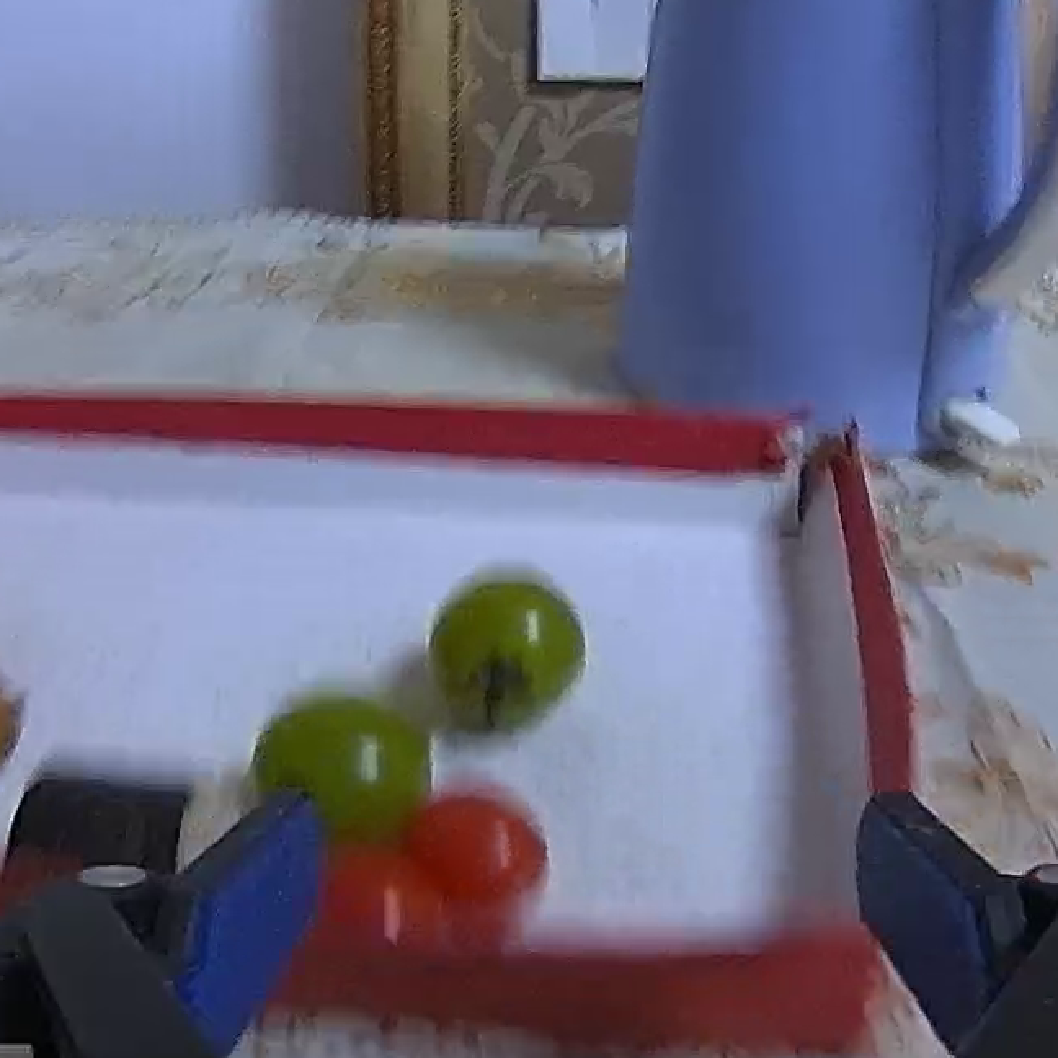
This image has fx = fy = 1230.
Distance of the blue kettle located at (846, 211) from the lens?
(1) 37cm
(2) 154cm
(3) 76cm
=> (1)
Does the red tomato located at (474, 844) stretch wider than 4.8cm?
(1) Yes
(2) No
=> (2)
Camera-to-red tomato located at (474, 844) range?
(1) 11cm
(2) 21cm
=> (2)
